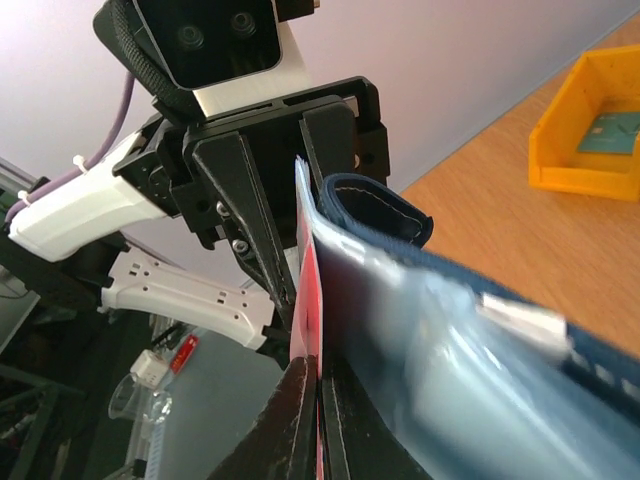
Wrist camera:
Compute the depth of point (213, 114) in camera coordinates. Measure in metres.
Approximately 0.178 m

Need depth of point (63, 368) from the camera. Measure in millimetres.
Approximately 3403 mm

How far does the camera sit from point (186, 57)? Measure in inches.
Approximately 5.6 in

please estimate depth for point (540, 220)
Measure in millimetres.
Approximately 497 mm

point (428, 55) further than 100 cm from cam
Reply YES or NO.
NO

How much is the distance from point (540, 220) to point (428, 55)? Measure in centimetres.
Approximately 32.6 cm

